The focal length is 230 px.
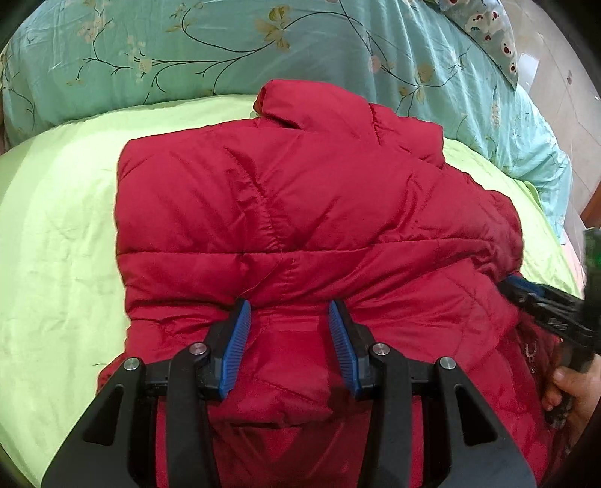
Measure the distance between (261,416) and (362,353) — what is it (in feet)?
0.189

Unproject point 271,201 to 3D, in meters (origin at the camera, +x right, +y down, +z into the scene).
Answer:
(-0.010, -0.023, 0.119)

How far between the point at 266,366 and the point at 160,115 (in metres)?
0.306

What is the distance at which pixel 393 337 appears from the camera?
0.117 metres

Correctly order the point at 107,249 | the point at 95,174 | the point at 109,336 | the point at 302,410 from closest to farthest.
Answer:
the point at 302,410, the point at 109,336, the point at 107,249, the point at 95,174

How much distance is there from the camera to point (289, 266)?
0.393ft

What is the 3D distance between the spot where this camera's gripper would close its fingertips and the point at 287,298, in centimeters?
0.9

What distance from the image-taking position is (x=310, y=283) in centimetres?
12.2

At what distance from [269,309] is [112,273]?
0.419 ft

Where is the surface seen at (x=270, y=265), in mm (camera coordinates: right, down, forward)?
(-10, 10, 119)

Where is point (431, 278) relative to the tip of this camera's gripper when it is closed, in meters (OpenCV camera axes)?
(0.094, -0.013, 0.002)

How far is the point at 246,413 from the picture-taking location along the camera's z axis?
3.37 inches

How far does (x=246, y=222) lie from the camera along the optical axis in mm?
118

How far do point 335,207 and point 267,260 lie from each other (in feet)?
0.151

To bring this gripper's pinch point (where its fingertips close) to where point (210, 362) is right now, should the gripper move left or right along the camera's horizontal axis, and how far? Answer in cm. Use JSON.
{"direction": "left", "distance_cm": 2.8}

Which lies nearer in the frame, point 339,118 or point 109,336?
point 109,336

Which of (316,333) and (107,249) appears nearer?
(316,333)

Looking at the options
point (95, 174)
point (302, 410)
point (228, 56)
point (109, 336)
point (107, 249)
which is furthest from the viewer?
point (228, 56)

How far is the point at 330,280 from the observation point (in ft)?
0.406

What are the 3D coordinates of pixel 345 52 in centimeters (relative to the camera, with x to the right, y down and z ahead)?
(7.8, -27.3, 23.5)

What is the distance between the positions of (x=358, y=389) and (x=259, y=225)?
0.290 feet

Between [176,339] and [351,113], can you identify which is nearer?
[176,339]

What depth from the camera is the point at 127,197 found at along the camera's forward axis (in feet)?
0.362

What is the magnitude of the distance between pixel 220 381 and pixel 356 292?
89 millimetres

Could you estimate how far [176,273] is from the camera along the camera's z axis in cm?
10.8

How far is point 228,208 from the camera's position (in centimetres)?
11.6

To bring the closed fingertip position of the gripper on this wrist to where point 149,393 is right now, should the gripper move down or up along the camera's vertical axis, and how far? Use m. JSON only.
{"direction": "down", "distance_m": 0.019}
